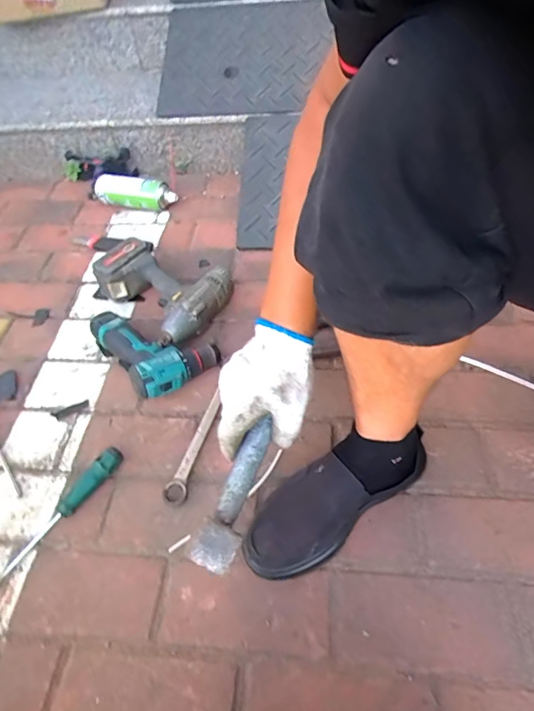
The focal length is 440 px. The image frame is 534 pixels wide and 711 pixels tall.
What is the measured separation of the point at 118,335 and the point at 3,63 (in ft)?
3.473

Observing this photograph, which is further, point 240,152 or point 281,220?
point 240,152

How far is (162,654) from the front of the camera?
48.4 centimetres

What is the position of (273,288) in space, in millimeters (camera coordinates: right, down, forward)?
(7, -68, 447)

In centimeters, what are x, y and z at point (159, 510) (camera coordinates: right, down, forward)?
(-14.3, 20.5, 58.3)

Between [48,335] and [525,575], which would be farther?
[48,335]

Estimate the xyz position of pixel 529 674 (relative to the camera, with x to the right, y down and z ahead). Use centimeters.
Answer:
(26.7, 32.5, 44.8)

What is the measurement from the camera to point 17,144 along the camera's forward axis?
112.3 cm

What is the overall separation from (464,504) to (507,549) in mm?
65

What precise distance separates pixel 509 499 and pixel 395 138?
501 mm

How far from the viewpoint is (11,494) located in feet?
2.027

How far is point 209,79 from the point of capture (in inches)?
38.87

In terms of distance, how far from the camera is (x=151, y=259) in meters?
0.817

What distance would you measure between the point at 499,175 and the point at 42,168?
127.3cm

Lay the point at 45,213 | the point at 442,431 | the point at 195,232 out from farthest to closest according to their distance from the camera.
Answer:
the point at 45,213 > the point at 195,232 > the point at 442,431

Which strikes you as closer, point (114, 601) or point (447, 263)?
point (447, 263)

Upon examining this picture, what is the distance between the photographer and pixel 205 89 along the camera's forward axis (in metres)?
0.982

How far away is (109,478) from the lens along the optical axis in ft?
2.015

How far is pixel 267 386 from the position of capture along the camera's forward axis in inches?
16.56

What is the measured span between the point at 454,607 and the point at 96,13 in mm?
1497

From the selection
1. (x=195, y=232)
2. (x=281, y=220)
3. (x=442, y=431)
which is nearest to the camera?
(x=281, y=220)

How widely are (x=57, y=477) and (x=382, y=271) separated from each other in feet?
1.876

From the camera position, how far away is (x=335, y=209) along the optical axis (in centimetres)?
26.9
